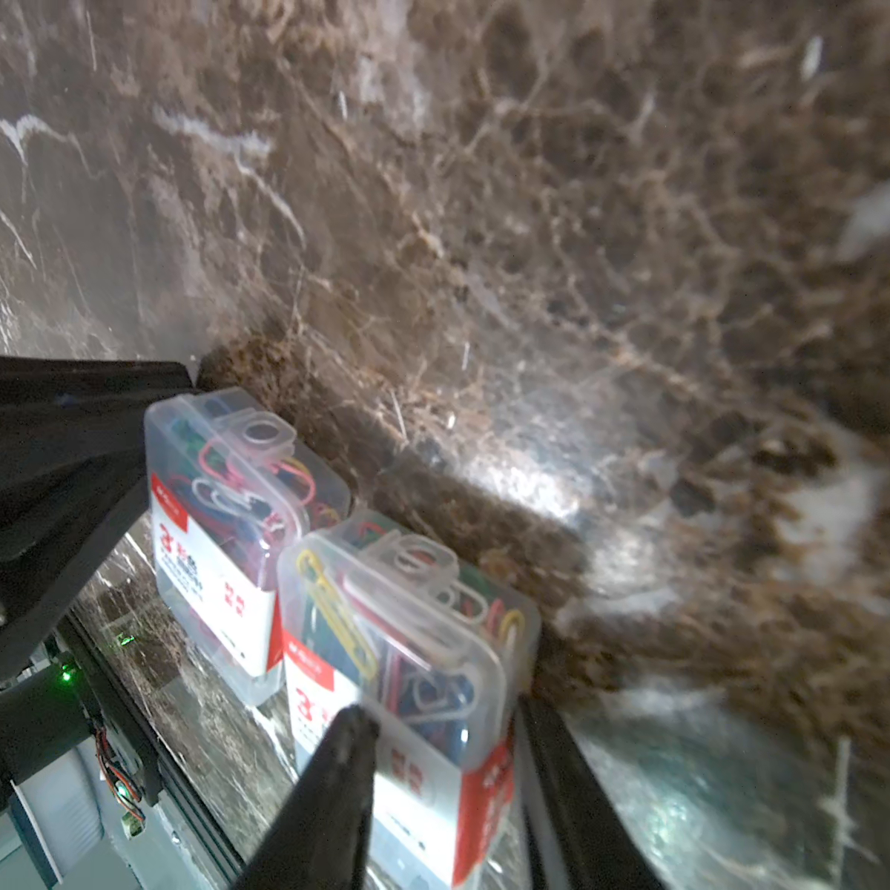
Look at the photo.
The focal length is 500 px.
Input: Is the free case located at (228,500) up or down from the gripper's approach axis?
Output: It's up.
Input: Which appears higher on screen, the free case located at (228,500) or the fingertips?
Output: In the photo, the free case located at (228,500) appears higher than the fingertips.
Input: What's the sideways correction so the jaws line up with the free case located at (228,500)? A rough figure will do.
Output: I'd say 5 centimeters to the left.
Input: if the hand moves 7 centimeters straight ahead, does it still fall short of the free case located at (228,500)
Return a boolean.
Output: False
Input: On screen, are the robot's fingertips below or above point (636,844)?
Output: The robot's fingertips appear above point (636,844) in the image.
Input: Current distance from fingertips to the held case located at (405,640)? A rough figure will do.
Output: Estimated at 2 centimeters.
